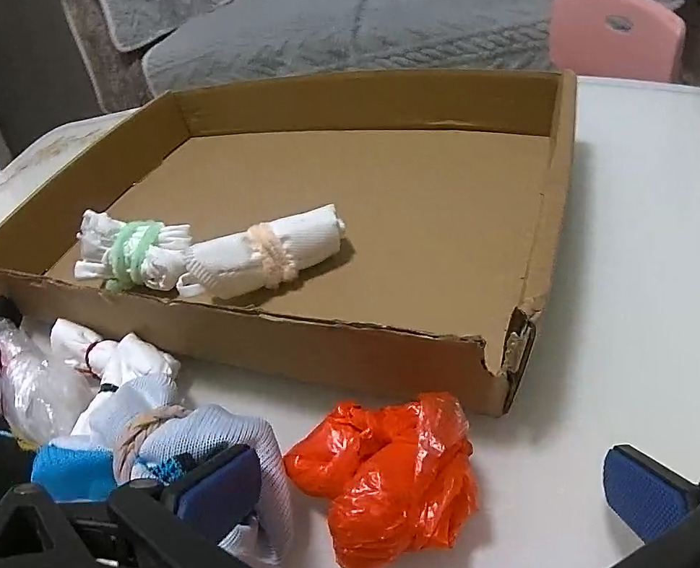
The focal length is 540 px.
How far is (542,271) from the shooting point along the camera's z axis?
0.158 m

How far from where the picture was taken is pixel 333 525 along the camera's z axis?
0.129 metres

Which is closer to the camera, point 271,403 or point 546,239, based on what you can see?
point 546,239

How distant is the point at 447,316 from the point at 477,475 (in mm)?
73

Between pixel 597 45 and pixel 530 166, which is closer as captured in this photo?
pixel 530 166

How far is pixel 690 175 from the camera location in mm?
266

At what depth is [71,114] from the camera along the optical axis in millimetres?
2087

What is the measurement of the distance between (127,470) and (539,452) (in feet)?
0.427

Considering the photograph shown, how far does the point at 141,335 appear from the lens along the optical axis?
22.2cm

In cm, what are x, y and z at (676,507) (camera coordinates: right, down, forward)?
(6.2, 4.3, 8.3)

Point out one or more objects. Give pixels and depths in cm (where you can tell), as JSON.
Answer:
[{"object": "grey sofa", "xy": [363, 15], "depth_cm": 105.8}, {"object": "crumpled orange plastic bag", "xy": [396, 481], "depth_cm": 13.1}, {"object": "green band", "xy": [128, 253]}, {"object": "clear bag", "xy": [24, 373]}, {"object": "shallow cardboard box", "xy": [320, 340], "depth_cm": 16.7}, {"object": "pink chair", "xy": [617, 32], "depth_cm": 67.2}]

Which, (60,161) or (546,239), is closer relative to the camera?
(546,239)

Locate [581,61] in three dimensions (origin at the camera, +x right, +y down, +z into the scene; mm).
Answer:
(359, -369, 760)

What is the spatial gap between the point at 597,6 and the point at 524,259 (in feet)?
2.253

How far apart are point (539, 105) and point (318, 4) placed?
41.52 inches

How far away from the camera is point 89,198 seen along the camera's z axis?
35.9 centimetres

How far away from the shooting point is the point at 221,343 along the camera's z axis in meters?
0.200

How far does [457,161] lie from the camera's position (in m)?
0.312
